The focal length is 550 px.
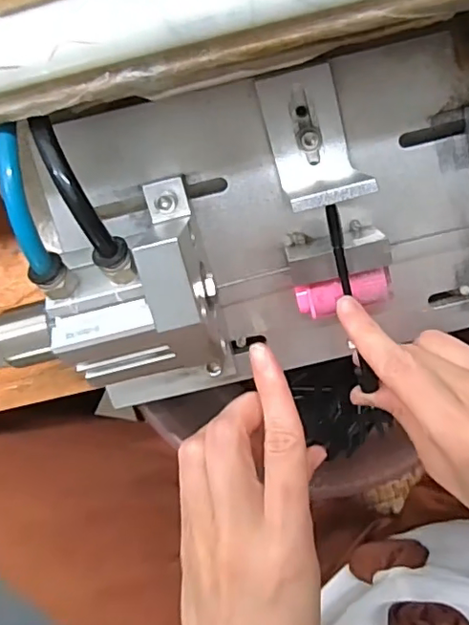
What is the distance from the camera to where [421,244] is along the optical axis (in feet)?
0.944

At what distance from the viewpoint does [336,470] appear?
51.8cm

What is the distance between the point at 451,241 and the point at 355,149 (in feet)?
0.237

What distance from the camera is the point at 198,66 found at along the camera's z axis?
19.2cm

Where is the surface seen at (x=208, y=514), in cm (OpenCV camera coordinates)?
(-1.0, 7.9, 23.7)

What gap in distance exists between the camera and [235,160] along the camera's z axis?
277 millimetres

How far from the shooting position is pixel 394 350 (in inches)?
9.56

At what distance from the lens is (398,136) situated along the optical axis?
0.885 ft

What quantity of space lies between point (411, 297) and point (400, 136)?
88 mm

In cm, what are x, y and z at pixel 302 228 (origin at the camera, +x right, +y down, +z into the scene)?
(3.7, -4.5, 29.1)

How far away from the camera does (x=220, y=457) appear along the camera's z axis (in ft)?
0.770

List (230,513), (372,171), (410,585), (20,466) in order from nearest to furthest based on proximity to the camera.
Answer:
(230,513), (372,171), (410,585), (20,466)

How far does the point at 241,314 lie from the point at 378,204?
9.5 cm

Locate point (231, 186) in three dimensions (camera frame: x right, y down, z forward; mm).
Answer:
(-1, -66, 283)

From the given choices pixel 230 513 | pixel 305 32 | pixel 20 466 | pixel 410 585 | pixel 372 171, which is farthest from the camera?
pixel 20 466

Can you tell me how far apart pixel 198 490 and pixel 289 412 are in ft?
0.160

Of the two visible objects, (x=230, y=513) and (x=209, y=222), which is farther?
(x=209, y=222)

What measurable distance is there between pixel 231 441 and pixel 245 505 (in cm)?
2.5

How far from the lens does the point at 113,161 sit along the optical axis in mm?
281

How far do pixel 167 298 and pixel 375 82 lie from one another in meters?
0.150

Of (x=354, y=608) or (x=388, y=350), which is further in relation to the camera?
(x=354, y=608)

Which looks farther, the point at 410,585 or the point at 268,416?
the point at 410,585

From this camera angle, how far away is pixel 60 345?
0.804 ft
